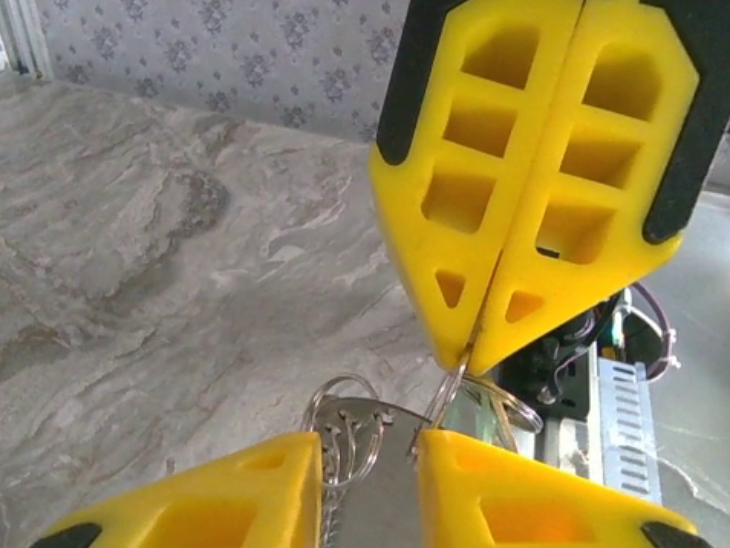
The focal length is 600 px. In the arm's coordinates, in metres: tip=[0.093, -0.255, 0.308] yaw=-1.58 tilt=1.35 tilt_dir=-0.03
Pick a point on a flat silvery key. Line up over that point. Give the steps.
Flat silvery key: pixel (375, 499)
Going straight down, the gripper lands: below the image
Gap right in the image: about 0.027 m
Gap up in the image: about 0.154 m
Image right, in the arm's axes = (cos(yaw), sin(yaw)) = (cos(-1.58), sin(-1.58)) = (-0.009, -1.000)
Image up, in the arm's axes = (-sin(yaw), cos(yaw)) = (1.000, -0.009)
Move = gap right * image right + gap up * image up = 0.027 * (-0.009, -1.000) + 0.154 * (1.000, -0.009) = (0.154, -0.028) m
New position = tip + move = (0.093, -0.255) + (0.154, -0.028) = (0.247, -0.283) m
Length of the move = sqrt(0.154^2 + (-0.028)^2) = 0.157 m
Already lined up (within 0.02 m)? 0.157 >= 0.02, so no
